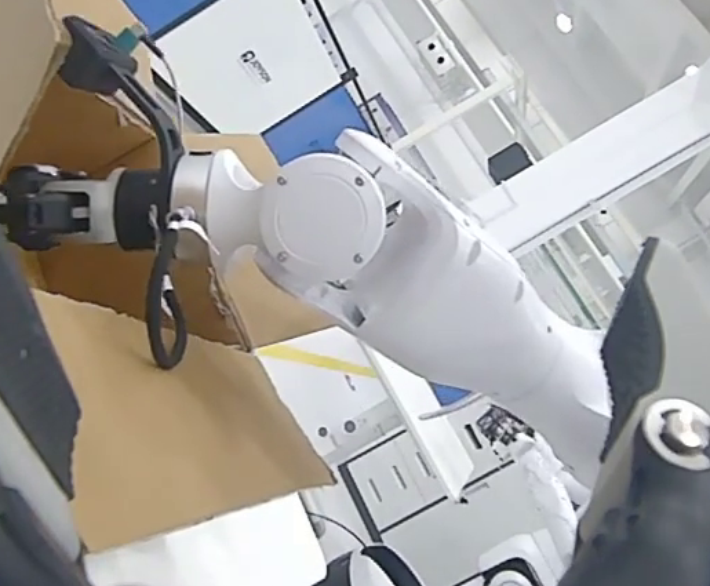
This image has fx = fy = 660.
1. is point (503,483) further away than 500 centimeters from cam
(yes/no)
no
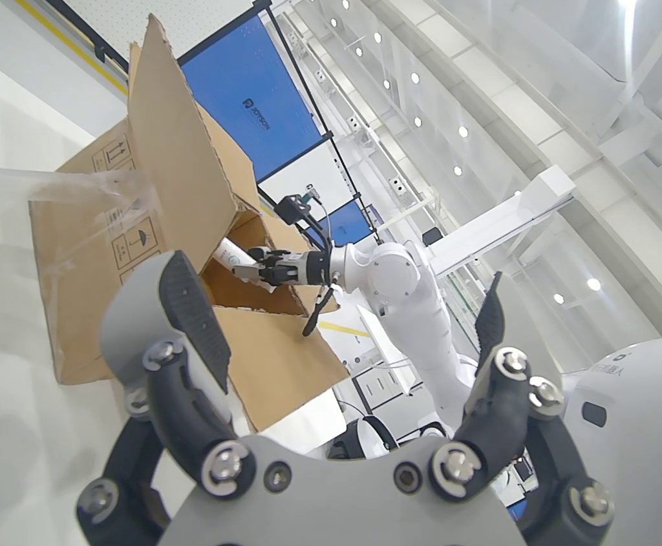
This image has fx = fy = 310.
2. is point (256,36) further away than 100 centimeters from cam
(yes/no)
yes
